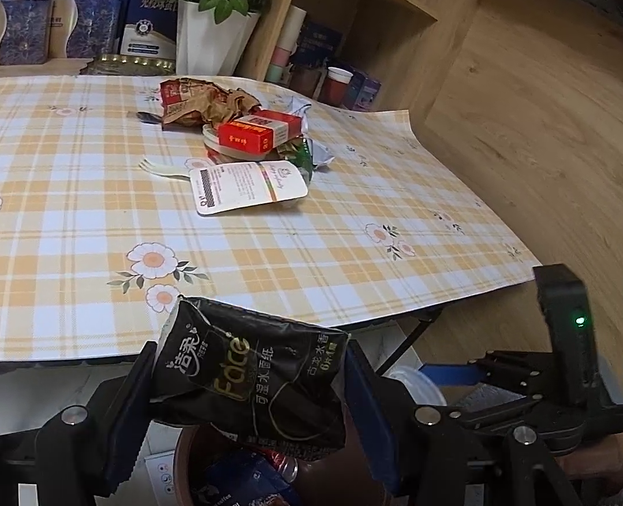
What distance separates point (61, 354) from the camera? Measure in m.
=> Depth: 0.170 meters.
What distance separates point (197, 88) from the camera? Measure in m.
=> Depth: 0.432 meters.
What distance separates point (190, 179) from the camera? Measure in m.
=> Depth: 0.340 meters.
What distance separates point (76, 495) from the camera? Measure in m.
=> Depth: 0.042 meters.
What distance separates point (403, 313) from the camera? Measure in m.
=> Depth: 0.340 meters.
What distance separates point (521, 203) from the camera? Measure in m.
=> Depth: 0.758 meters.
